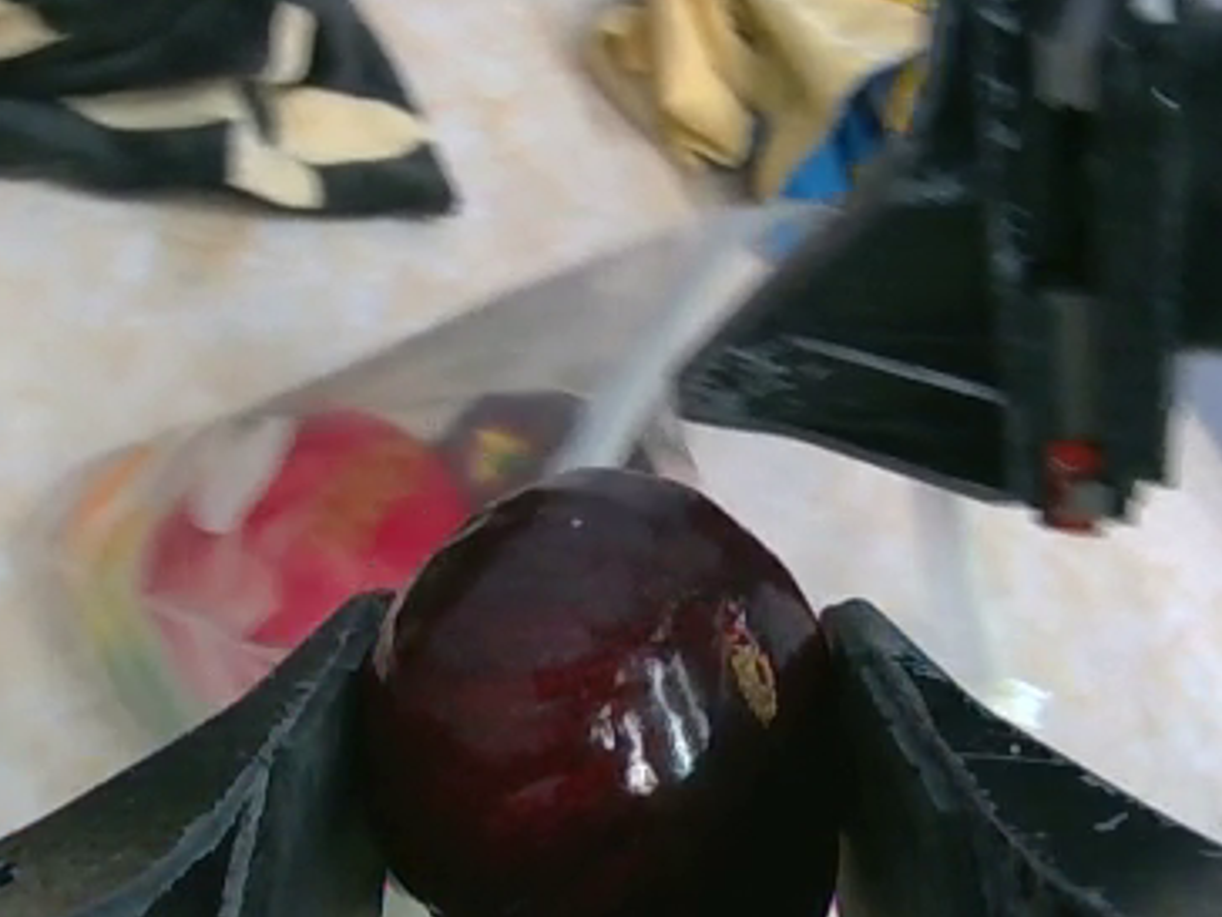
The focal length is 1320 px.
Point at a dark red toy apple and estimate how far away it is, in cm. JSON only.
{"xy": [595, 727], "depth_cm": 10.8}
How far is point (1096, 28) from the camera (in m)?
0.17
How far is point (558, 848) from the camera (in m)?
0.11
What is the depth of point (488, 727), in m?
0.11
